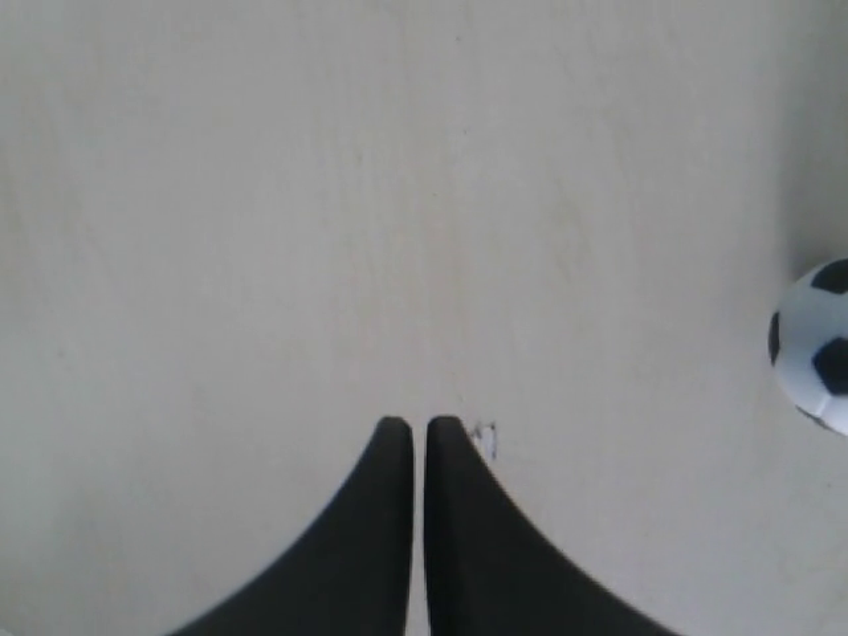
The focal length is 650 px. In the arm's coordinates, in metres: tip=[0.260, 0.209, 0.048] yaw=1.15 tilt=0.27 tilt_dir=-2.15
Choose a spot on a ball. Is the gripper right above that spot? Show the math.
Ball: at (808, 331)
Spot straight below the gripper: (470, 358)
Error right in the image ≈ 0.066 m
Error up in the image ≈ 0.025 m
Image right, in the arm's axes = (cos(yaw), sin(yaw)) = (cos(1.15), sin(1.15)) = (0.408, 0.913)
Image up, in the arm's axes = (-sin(yaw), cos(yaw)) = (-0.913, 0.408)
Move = error right × image right + error up × image up = 0.066 × (0.408, 0.913) + 0.025 × (-0.913, 0.408) = (0.004, 0.070) m
Target = tip + move = (0.260, 0.209) + (0.004, 0.070) = (0.264, 0.279) m
Distance to move = √(0.004² + 0.070²) = 0.070 m
Lined up (within 0.02 m)? 0.070 ≥ 0.02, so no
